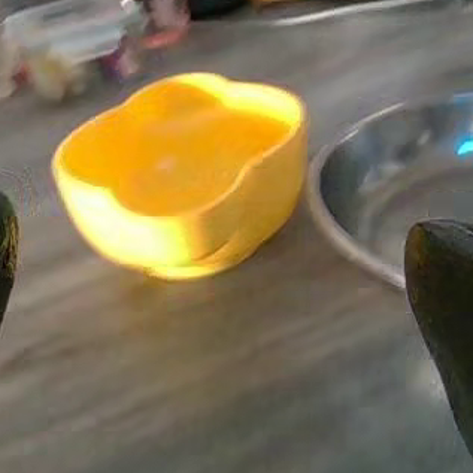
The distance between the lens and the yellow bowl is 0.285 m.
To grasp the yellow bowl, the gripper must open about 0.106 m.
